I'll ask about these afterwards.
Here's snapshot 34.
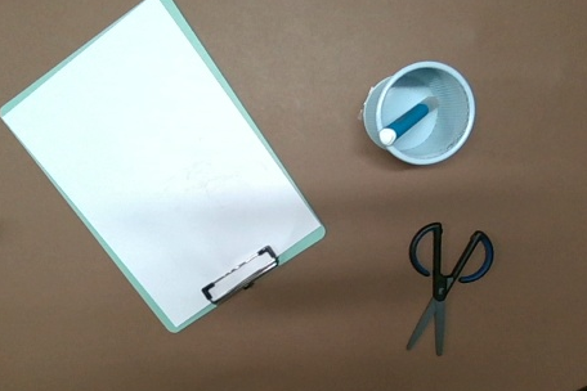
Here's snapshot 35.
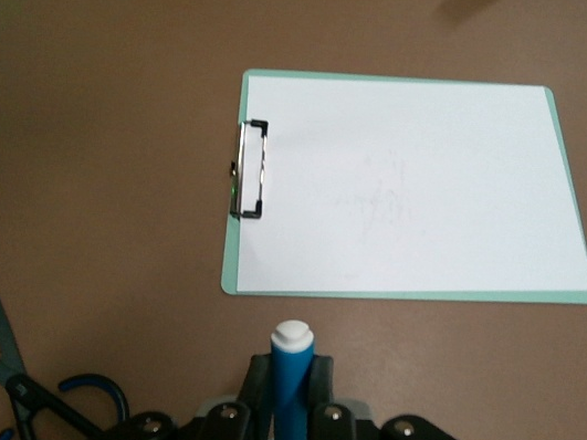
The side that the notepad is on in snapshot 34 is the left.
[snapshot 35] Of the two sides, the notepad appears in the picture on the right.
